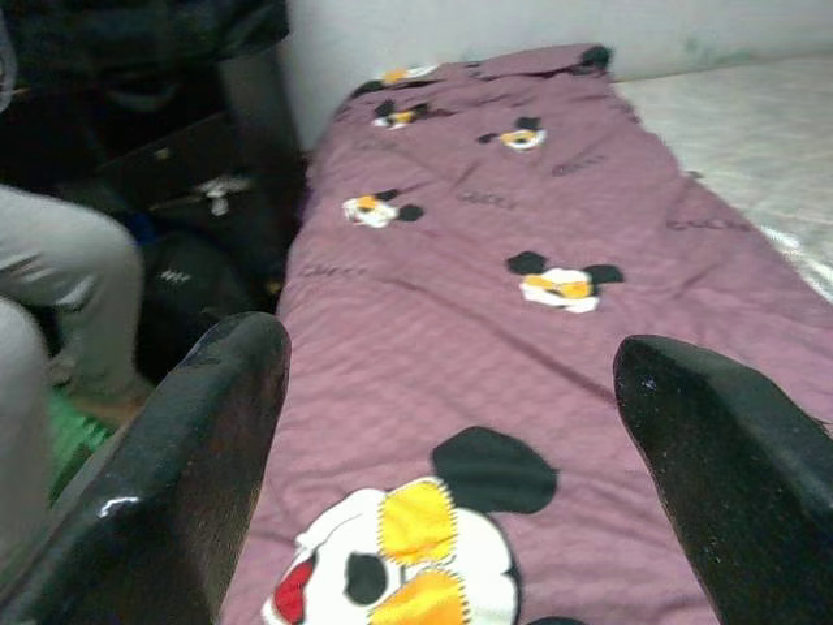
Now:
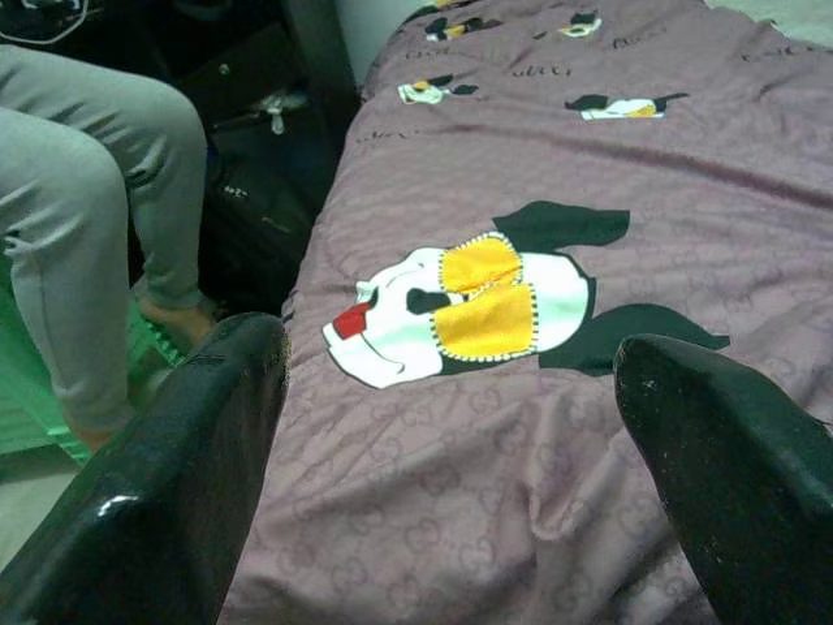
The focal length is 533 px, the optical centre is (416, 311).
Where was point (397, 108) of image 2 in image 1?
[343, 229]
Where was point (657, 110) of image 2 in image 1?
[591, 291]
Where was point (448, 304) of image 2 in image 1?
[385, 587]
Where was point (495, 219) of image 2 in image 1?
[434, 452]
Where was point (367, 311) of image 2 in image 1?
[306, 584]
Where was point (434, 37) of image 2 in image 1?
[382, 122]
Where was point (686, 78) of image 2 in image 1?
[619, 244]
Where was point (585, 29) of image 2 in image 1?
[528, 139]
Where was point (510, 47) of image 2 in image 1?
[457, 154]
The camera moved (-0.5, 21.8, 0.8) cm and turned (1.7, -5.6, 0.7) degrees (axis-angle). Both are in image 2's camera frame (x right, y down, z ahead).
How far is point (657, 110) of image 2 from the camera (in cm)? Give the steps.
Same point in image 1: (591, 291)
Lens distortion: small
Corrected for the turn = (591, 291) rotated by (-1.7, 5.6, -0.7) degrees = (650, 304)
Disparity in y = 304 - 110 = 194 px
Pixels from centre = 304 - 311 = -7 px
Depth = (focal length * move down - pixels from centre * move ahead) / disparity = (533 * 21.8 - (-7) * 0.8) / 194 = (11619.4 - (-5.6)) / 194 = 11625 / 194 = 59.9 cm
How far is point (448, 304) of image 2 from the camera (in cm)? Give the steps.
Same point in image 1: (385, 587)
Lens distortion: small
Corrected for the turn = (385, 587) rotated by (-1.7, 5.6, -0.7) degrees = (441, 607)
Disparity in y = 607 - 304 = 303 px
Pixels from centre = 607 - 311 = 296 px
Depth = (focal length * move down - pixels from centre * move ahead) / disparity = (533 * 21.8 - 296 * 0.8) / 303 = (11619.4 - 236.8) / 303 = 11382.6 / 303 = 37.6 cm
